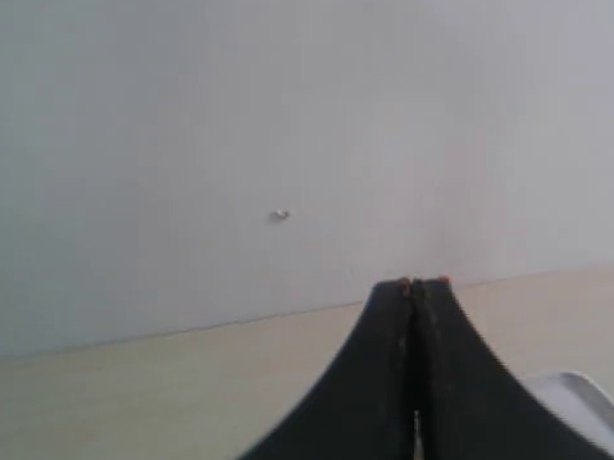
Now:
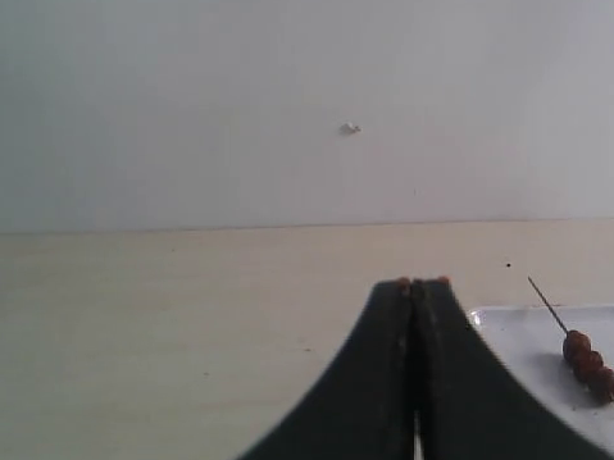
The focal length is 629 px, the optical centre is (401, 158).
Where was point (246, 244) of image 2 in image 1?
[179, 347]
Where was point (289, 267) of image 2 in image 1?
[224, 368]
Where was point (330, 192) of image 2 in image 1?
[264, 281]
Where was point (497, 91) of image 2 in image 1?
[425, 163]
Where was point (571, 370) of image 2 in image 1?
hidden
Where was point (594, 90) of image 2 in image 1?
[518, 153]
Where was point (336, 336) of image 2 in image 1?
hidden
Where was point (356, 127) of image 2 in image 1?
[286, 213]
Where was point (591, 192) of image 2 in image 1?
[528, 251]
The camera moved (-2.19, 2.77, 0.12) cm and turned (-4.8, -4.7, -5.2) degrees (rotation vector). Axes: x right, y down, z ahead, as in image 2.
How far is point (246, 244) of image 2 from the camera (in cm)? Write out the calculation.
In image 1: (179, 347)
Lens distortion: small
Without the rotation = (179, 347) rotated by (4.8, 4.7, 5.2) degrees = (226, 269)
Parallax in y = 269 − 244 = 25 px
Pixels from centre = 269 − 158 = 111 px
Depth = (focal length × move down − pixels from centre × move ahead) / parallax = (629 × 2.77 − 111 × 0.12) / 25 = (1742.33 − 13.32) / 25 = 1729.01 / 25 = 69.2 cm
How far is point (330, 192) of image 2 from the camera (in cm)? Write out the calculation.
In image 1: (264, 281)
Lens distortion: small
Without the rotation = (264, 281) rotated by (4.8, 4.7, 5.2) degrees = (311, 215)
Parallax in y = 215 − 192 = 23 px
Pixels from centre = 215 − 158 = 57 px
Depth = (focal length × move down − pixels from centre × move ahead) / parallax = (629 × 2.77 − 57 × 0.12) / 23 = (1742.33 − 6.84) / 23 = 1735.49 / 23 = 75.5 cm
